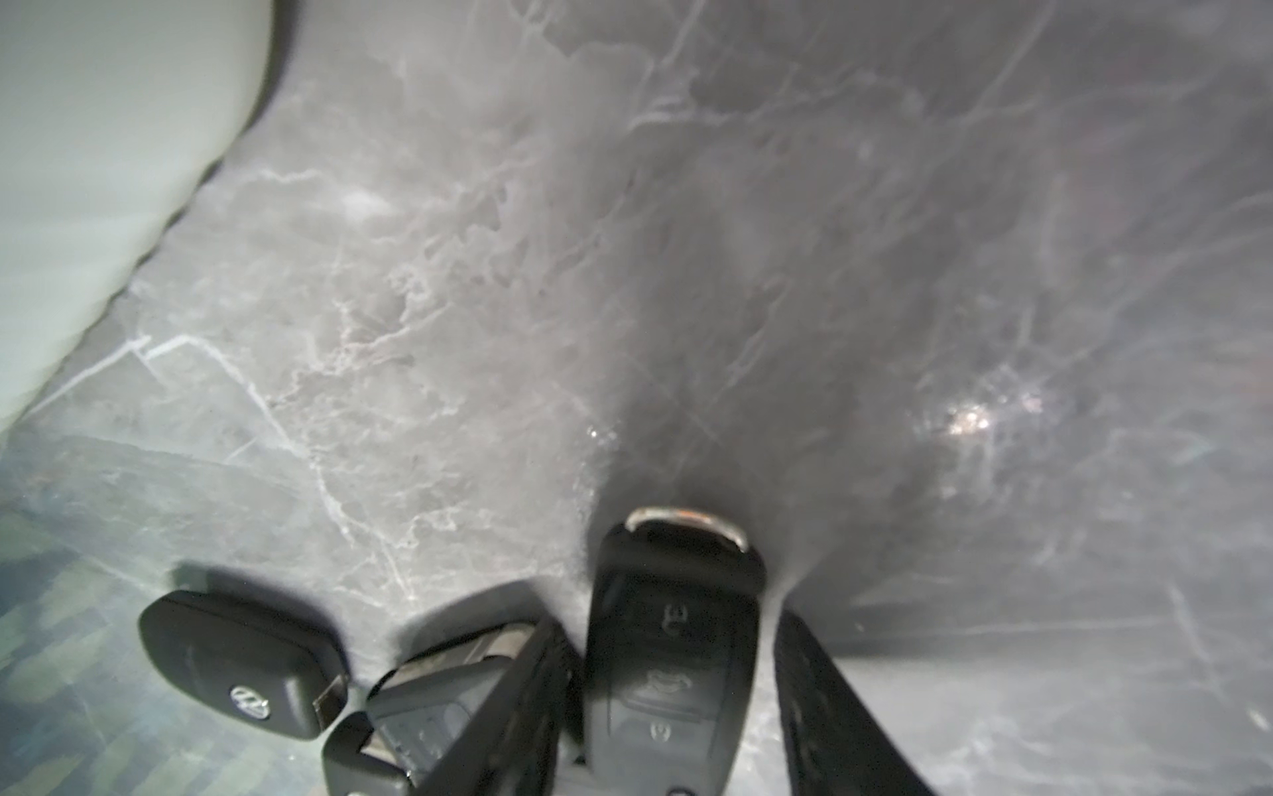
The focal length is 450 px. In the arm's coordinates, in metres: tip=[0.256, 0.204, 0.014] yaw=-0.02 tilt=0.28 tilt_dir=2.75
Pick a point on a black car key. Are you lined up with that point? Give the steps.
Black car key: pixel (673, 623)
Going straight down, the gripper lands at: (657, 642)
Gap right in the image: about 0.006 m
Gap up in the image: about 0.016 m
Image right, in the arm's axes = (cos(yaw), sin(yaw)) = (cos(-0.02), sin(-0.02)) = (1.000, -0.020)
Image up, in the arm's axes = (-sin(yaw), cos(yaw)) = (0.020, 1.000)
Move = gap right * image right + gap up * image up = 0.006 * (1.000, -0.020) + 0.016 * (0.020, 1.000) = (0.006, 0.016) m
New position = tip + move = (0.256, 0.204) + (0.006, 0.016) = (0.262, 0.220) m
Distance to move = sqrt(0.006^2 + 0.016^2) = 0.017 m
Lined up (within 0.02 m)? 0.017 < 0.02, so yes
